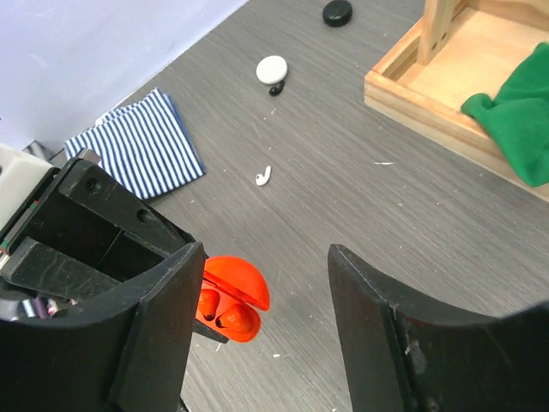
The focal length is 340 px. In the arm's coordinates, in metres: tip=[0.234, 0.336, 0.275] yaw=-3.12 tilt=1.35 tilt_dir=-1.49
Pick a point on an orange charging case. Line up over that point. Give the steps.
Orange charging case: pixel (241, 287)
Where the gripper would land: (323, 328)
Error right in the image ≈ -0.021 m
Error up in the image ≈ -0.008 m, ignoring height (the point only appears above the landing spot because of the viewpoint)
Image right, in the arm's axes = (cos(yaw), sin(yaw)) = (cos(-3.12), sin(-3.12)) = (-1.000, -0.022)
Image up, in the arm's axes = (-sin(yaw), cos(yaw)) = (0.022, -1.000)
Move = error right × image right + error up × image up = -0.021 × (-1.000, -0.022) + (-0.008) × (0.022, -1.000) = (0.021, 0.008) m
New position = tip + move = (0.234, 0.336) + (0.021, 0.008) = (0.255, 0.344) m
Distance to move = √(0.021² + 0.008²) = 0.022 m
Lined up to begin with (within 0.02 m)? 0.022 ≥ 0.02, so no
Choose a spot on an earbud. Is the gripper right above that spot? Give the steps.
Earbud: pixel (208, 300)
Where the gripper would land: (323, 328)
Error right in the image ≈ -0.041 m
Error up in the image ≈ -0.013 m, ignoring height (the point only appears above the landing spot because of the viewpoint)
Image right, in the arm's axes = (cos(yaw), sin(yaw)) = (cos(-3.12), sin(-3.12)) = (-1.000, -0.022)
Image up, in the arm's axes = (-sin(yaw), cos(yaw)) = (0.022, -1.000)
Move = error right × image right + error up × image up = -0.041 × (-1.000, -0.022) + (-0.013) × (0.022, -1.000) = (0.041, 0.014) m
New position = tip + move = (0.234, 0.336) + (0.041, 0.014) = (0.275, 0.350) m
Distance to move = √(0.041² + 0.014²) = 0.043 m
Lined up (within 0.02 m)? 0.043 ≥ 0.02, so no
